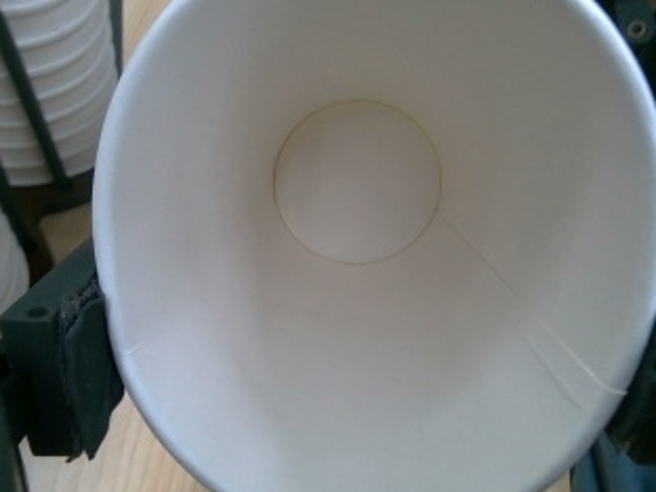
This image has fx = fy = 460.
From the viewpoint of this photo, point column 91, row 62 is 7.3 inches away.
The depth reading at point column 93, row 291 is 2.5 inches.
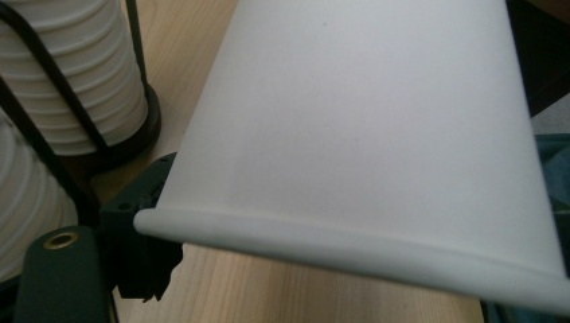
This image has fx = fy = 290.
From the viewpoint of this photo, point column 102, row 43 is 6.3 inches away.
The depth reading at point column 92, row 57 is 6.2 inches.
